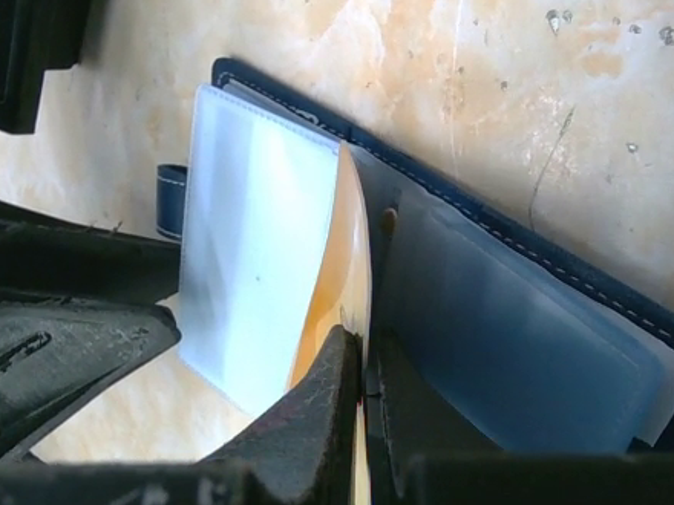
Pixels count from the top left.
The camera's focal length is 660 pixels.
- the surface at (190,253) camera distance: 0.21 meters.
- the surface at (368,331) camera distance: 0.13 meters.
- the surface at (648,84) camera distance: 0.10 meters.
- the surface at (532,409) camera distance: 0.12 meters.
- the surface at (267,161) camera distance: 0.17 meters.
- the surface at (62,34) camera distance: 0.25 meters.
